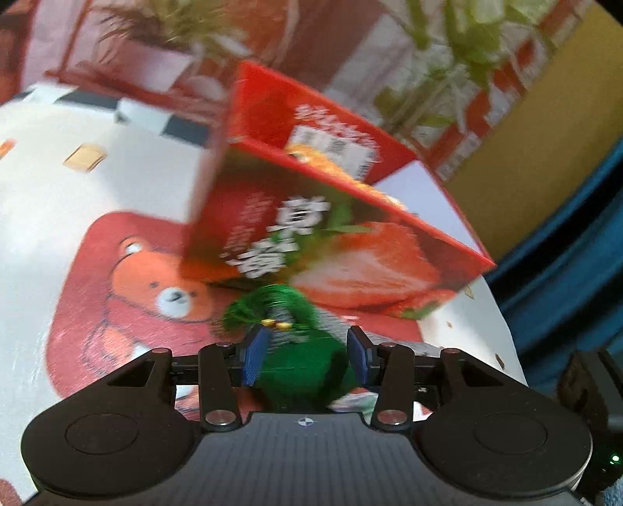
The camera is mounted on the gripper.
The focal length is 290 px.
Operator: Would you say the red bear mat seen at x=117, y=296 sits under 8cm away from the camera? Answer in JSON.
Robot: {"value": false}
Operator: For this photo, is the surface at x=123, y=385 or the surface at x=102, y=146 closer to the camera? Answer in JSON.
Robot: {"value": "surface at x=123, y=385"}
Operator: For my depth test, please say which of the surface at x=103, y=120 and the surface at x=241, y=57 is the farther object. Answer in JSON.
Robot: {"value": "surface at x=241, y=57"}
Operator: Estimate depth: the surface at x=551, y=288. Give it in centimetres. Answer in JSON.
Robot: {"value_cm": 49.6}
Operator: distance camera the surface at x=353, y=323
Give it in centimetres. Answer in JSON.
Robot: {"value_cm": 29.1}
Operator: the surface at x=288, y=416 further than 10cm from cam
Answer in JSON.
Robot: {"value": false}
